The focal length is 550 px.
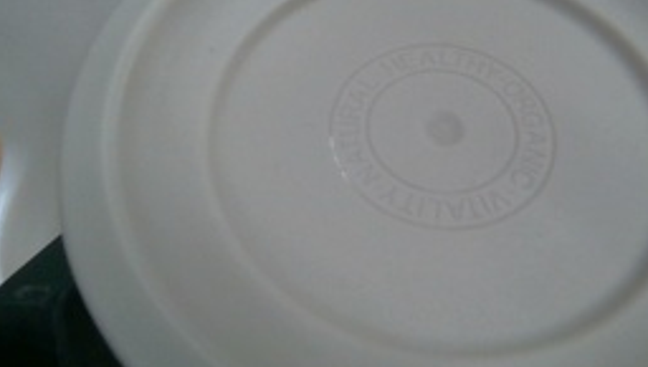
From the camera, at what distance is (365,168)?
0.078 metres

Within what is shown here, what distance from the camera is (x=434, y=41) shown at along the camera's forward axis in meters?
0.085

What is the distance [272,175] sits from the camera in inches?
3.06

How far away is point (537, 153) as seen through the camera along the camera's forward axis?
0.255 feet

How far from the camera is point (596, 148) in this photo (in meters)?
0.077

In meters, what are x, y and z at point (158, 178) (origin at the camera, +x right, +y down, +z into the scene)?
(-0.022, -0.001, 0.074)

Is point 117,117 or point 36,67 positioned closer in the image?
point 117,117

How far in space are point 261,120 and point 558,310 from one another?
1.88 inches

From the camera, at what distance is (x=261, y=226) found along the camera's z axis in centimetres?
7.4

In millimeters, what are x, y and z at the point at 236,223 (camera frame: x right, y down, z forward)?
(-11, 5, 73)

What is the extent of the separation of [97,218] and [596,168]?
6.7cm

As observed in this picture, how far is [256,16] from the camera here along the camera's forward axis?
8.7 cm

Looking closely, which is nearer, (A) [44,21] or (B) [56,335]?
(B) [56,335]

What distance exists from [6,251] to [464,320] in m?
0.081

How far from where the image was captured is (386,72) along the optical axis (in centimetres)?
8.4

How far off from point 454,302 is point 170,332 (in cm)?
3.4

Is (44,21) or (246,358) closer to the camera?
(246,358)

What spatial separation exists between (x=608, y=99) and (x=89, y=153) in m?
0.074

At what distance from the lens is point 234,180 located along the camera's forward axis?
0.252 feet

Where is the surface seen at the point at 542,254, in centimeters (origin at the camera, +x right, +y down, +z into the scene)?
(2.9, 0.9, 7.1)

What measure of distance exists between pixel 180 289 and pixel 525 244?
0.145ft
